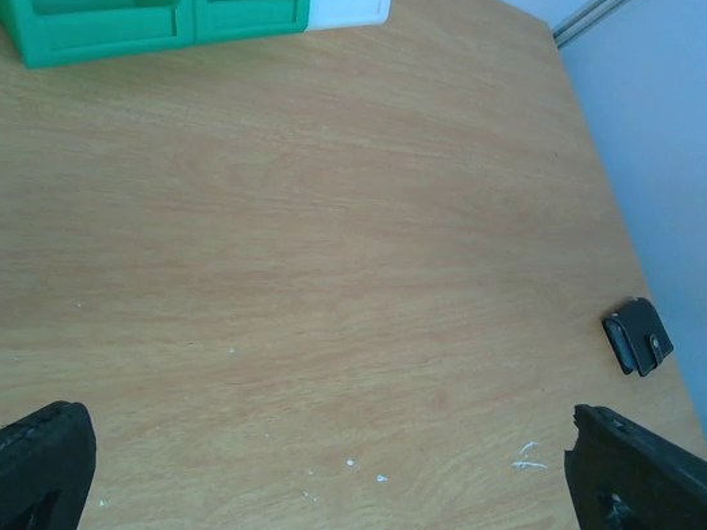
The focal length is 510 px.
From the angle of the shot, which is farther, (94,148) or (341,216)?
(341,216)

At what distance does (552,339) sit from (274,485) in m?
0.359

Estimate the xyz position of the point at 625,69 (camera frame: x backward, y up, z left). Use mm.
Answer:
(-810, 308, -428)

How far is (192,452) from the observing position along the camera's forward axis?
1.000 feet

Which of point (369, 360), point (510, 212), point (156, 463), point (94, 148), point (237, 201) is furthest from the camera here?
point (510, 212)

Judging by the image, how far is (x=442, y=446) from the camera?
0.423 metres

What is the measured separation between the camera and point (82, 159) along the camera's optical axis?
32.1 centimetres

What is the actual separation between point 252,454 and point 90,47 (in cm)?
28.4

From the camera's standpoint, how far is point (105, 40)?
0.323 meters

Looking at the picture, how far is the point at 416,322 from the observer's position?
450 millimetres

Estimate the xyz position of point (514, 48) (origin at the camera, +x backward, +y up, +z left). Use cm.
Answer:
(-75.8, 32.2, -23.8)

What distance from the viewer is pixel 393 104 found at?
0.537m

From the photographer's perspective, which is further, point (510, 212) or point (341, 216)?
point (510, 212)

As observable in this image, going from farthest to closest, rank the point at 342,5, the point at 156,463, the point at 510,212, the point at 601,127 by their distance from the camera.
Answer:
1. the point at 601,127
2. the point at 510,212
3. the point at 342,5
4. the point at 156,463

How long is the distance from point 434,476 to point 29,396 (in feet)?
0.965

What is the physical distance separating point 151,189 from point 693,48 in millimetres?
782

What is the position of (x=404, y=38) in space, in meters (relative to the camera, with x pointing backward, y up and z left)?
(-0.595, 0.268, -0.060)

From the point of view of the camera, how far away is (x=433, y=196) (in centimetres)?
52.2

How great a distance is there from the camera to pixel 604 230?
0.723 m

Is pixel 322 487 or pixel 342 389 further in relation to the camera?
pixel 342 389

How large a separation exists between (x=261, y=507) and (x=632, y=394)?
492 millimetres

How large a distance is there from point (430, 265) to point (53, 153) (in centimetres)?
32.5

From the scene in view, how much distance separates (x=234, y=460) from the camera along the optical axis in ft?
1.045
